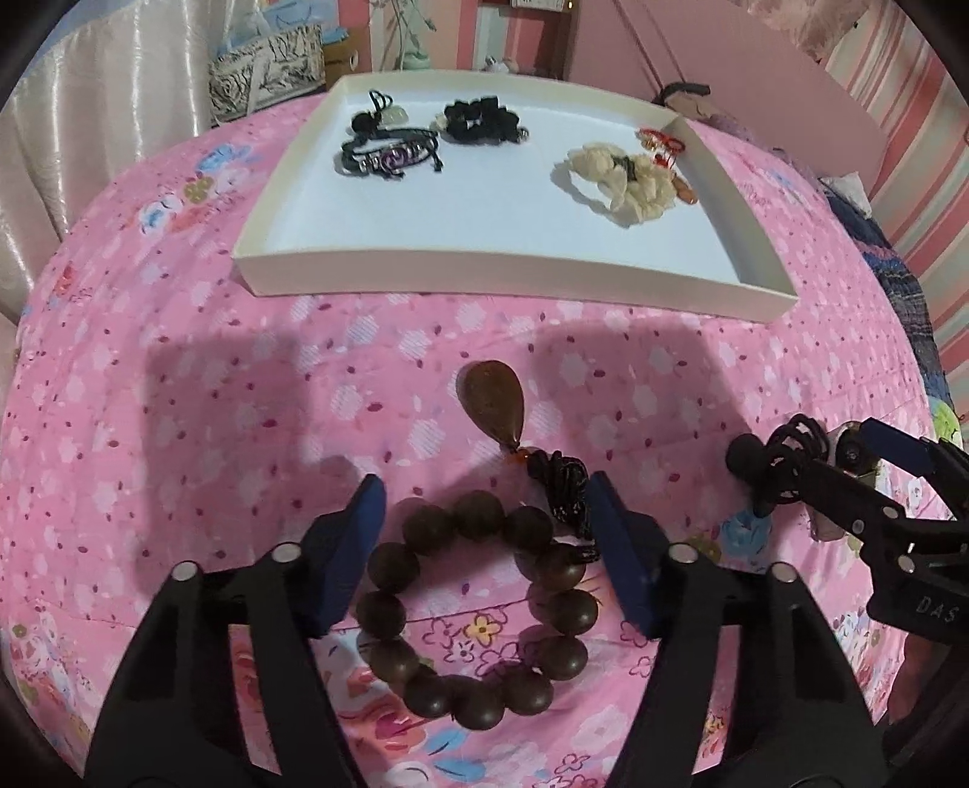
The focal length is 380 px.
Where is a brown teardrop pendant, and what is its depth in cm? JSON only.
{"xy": [494, 404], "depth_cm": 15.4}
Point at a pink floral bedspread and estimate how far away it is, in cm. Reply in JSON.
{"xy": [182, 425], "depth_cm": 13.8}
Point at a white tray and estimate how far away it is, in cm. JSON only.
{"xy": [515, 276], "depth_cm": 16.9}
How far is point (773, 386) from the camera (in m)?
0.181
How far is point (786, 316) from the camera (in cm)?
20.8
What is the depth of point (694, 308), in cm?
18.9
